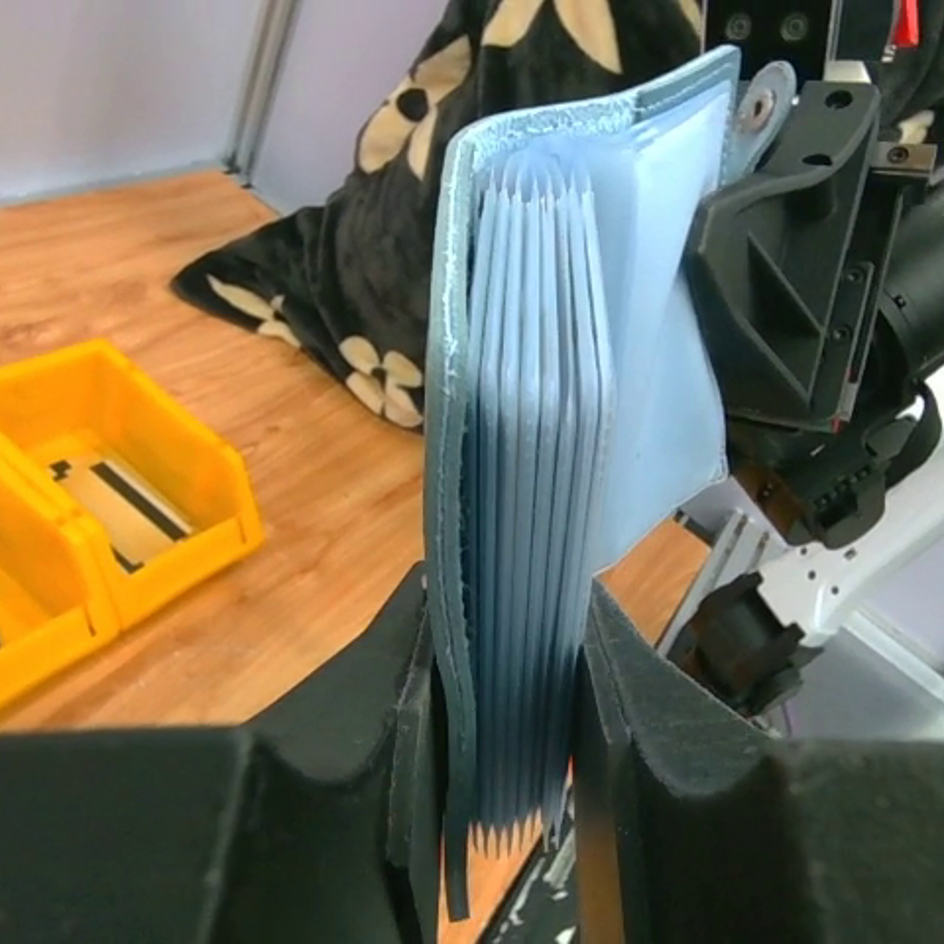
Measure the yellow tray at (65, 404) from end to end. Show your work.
Actual size ≈ 18.4 cm
Edge pixels: (37, 358), (207, 575)
Size in pixels = √((207 - 37)² + (575 - 358)²) = 276 px
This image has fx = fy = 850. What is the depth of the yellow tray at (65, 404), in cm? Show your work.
Distance = focal length · actual size / size in pixels = 850 · 18.4 / 276 = 56.7 cm
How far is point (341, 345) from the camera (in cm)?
79.0
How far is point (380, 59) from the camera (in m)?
0.904
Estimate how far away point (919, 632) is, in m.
0.905
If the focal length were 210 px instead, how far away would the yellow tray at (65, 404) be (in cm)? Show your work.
Distance = focal length · actual size / size in pixels = 210 · 18.4 / 276 = 14.0 cm
